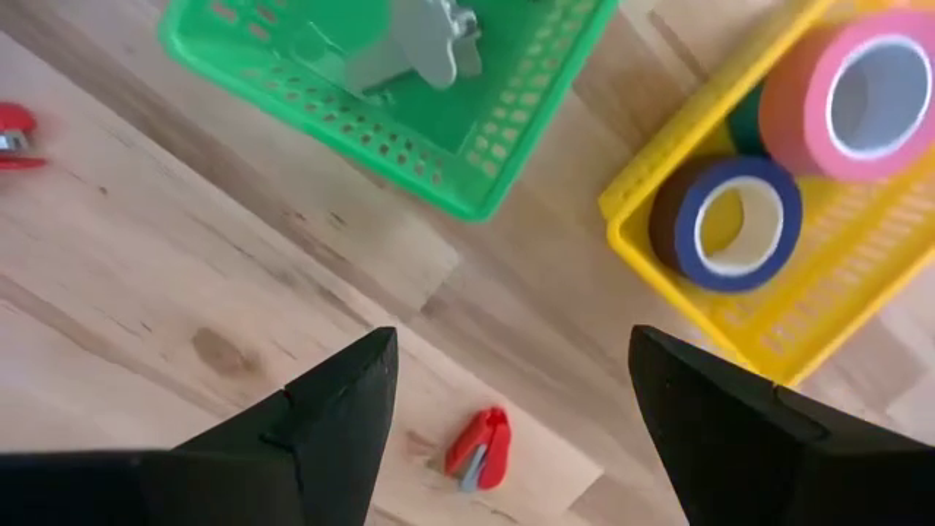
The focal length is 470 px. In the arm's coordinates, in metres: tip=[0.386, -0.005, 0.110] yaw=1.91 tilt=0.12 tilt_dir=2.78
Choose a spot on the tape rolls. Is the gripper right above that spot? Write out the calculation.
Tape rolls: pixel (855, 95)
Going straight down, the gripper lands at: (476, 237)
Gap right in the image ≈ 0.152 m
Gap up in the image ≈ 0.064 m
Image right, in the arm's axes = (cos(yaw), sin(yaw)) = (cos(1.91), sin(1.91)) = (-0.333, 0.943)
Image up, in the arm's axes = (-sin(yaw), cos(yaw)) = (-0.943, -0.333)
Move = gap right × image right + gap up × image up = 0.152 × (-0.333, 0.943) + 0.064 × (-0.943, -0.333) = (-0.111, 0.122) m
New position = tip + move = (0.386, -0.005) + (-0.111, 0.122) = (0.275, 0.117) m
Distance to move = √((-0.111)² + 0.122²) = 0.165 m
Lined up (within 0.02 m)? 0.165 ≥ 0.02, so no
